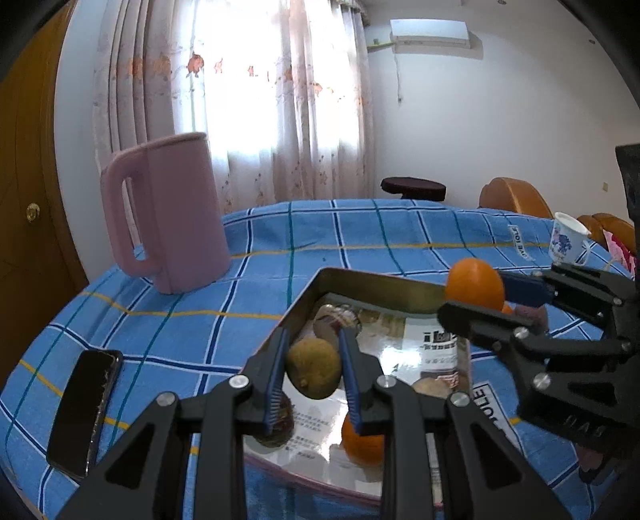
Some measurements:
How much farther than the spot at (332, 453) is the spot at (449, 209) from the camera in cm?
Depth-wise, the spot at (449, 209) exceeds the spot at (332, 453) by 27 cm.
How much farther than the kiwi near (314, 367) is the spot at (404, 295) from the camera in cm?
Depth-wise, the spot at (404, 295) exceeds the kiwi near (314, 367) by 14 cm.
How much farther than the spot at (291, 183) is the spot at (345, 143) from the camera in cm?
Depth-wise, the spot at (345, 143) exceeds the spot at (291, 183) by 51 cm.
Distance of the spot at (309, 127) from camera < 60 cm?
no
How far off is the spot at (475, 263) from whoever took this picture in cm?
The camera sees the spot at (475, 263) at a depth of 11 cm.
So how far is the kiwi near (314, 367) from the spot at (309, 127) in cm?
The direct distance between the kiwi near (314, 367) and the spot at (309, 127) works out to 160 cm.
